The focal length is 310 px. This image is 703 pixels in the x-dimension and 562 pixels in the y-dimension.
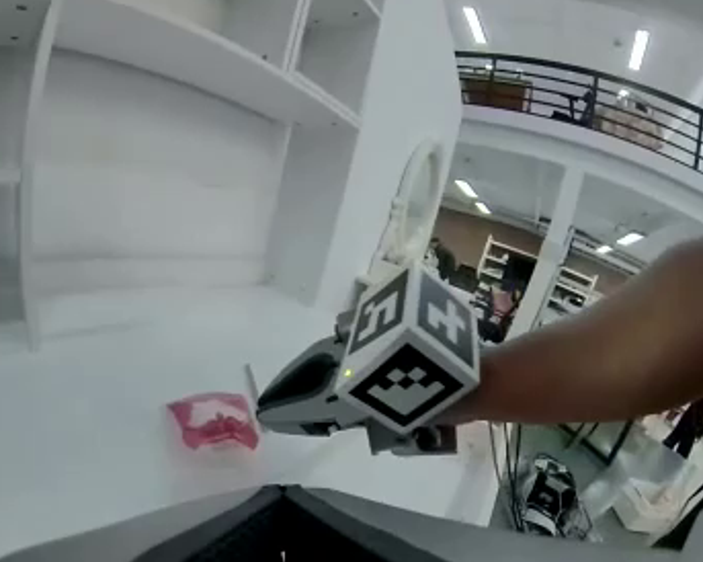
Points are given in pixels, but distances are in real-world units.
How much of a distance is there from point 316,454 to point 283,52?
0.700m

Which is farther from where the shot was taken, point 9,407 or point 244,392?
point 244,392

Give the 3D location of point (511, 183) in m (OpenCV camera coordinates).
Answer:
(2.584, -1.590, 4.956)

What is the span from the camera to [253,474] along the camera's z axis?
0.262m

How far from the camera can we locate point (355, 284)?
1667 mm

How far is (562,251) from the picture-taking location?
11.456ft

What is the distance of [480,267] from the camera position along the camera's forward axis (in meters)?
5.441

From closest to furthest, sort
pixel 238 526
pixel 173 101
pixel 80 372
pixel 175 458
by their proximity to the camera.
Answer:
pixel 238 526 → pixel 175 458 → pixel 80 372 → pixel 173 101

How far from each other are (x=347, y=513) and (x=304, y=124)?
963 millimetres

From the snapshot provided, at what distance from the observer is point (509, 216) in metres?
5.355

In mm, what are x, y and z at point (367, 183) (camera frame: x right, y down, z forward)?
(82, -444, 1441)

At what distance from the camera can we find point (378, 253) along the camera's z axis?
5.768 feet

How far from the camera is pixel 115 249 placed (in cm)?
57.5

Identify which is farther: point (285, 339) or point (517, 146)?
point (517, 146)

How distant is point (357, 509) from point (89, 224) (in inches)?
28.54

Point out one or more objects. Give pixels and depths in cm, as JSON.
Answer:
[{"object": "packet", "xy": [214, 421], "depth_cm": 27.8}]

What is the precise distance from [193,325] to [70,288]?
0.981 feet

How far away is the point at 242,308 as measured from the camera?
71.8 centimetres
